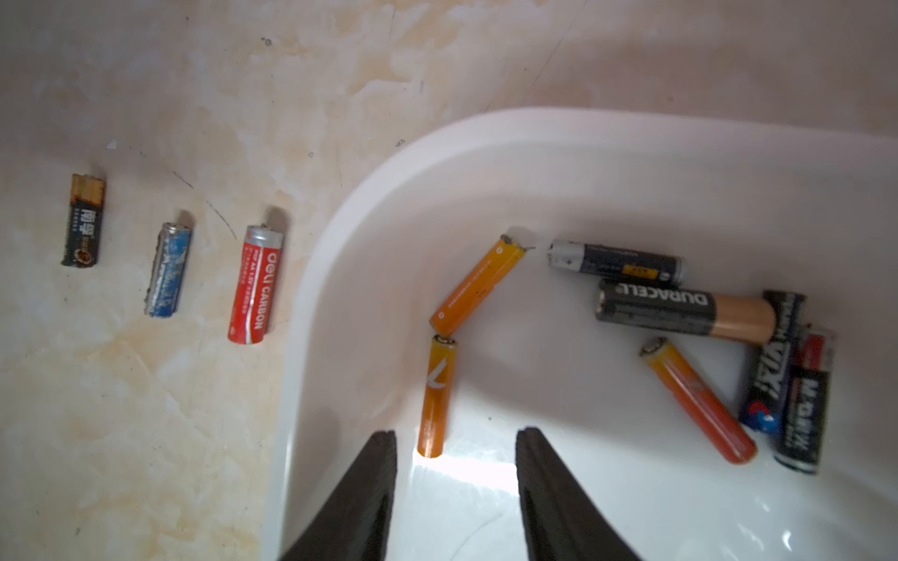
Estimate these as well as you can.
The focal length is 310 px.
the Duracell at pixel (737, 318) offset from gripper (L/R): Right: 0.09 m
the Duracell at pixel (737, 318) distance along gripper axis: 0.02 m
gripper line to the Duracell at pixel (737, 318), vertical (wrist cam): Up: 0.03 m
